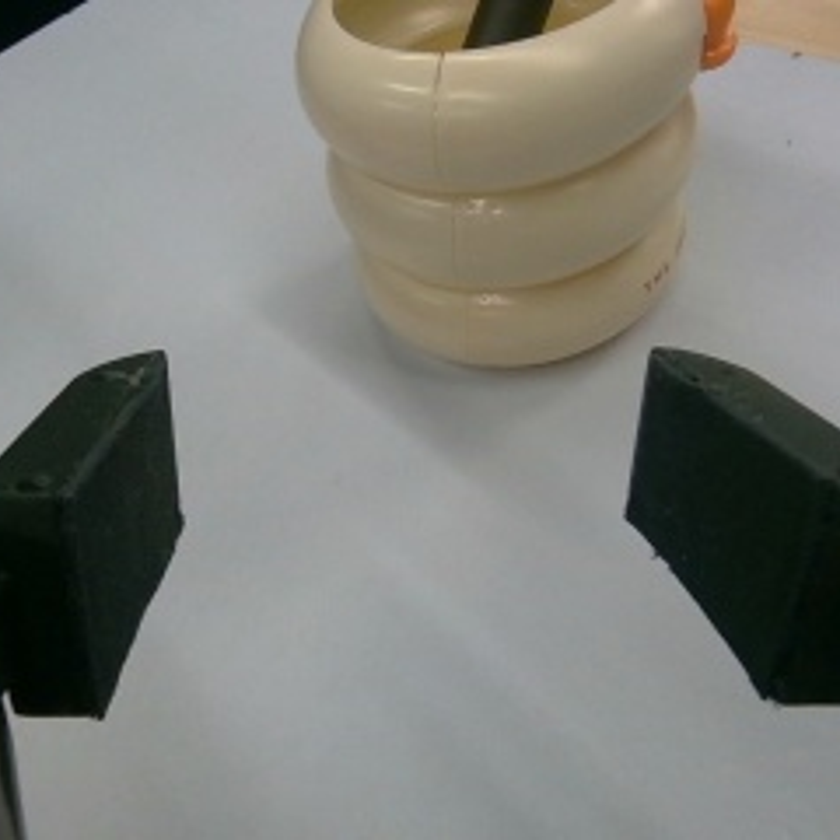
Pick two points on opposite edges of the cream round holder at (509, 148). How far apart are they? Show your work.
True size: about 9.2 cm
Opposite edges: (330, 183), (684, 183)
Apparent size = 684 - 330 = 354 px
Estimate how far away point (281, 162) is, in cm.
33.2
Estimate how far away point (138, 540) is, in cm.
8.8
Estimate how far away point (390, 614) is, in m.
0.195
